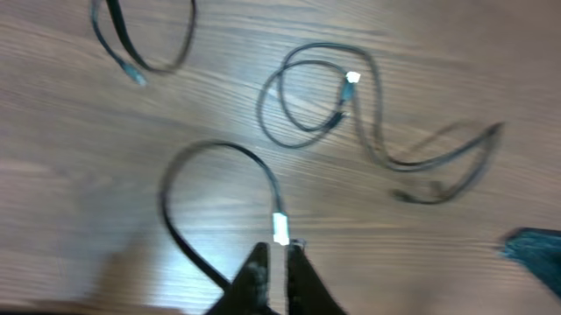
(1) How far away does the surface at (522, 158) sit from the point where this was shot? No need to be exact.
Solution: 51 cm
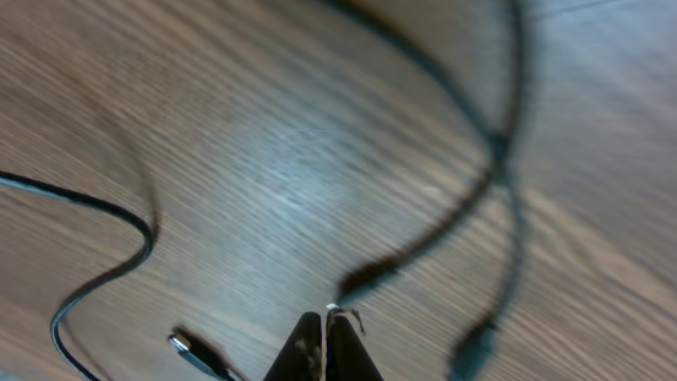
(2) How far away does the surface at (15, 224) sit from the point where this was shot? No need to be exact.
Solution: 22 cm
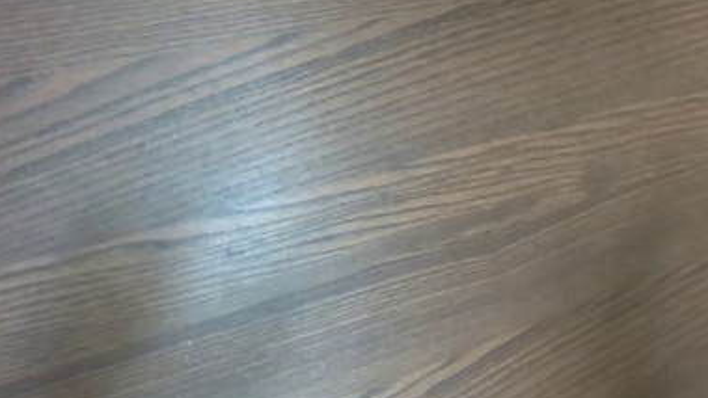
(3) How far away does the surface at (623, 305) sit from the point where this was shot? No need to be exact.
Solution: 54 cm
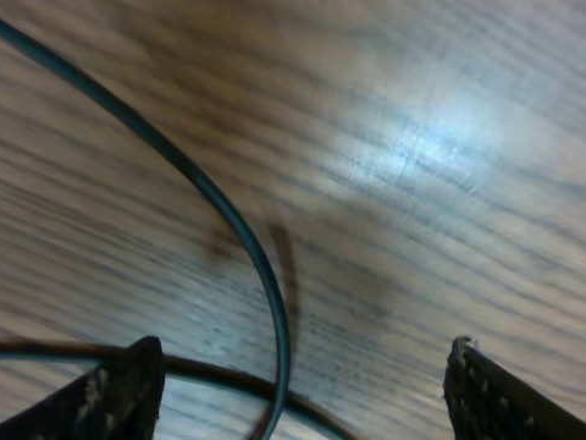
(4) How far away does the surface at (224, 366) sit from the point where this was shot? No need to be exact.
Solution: 13 cm
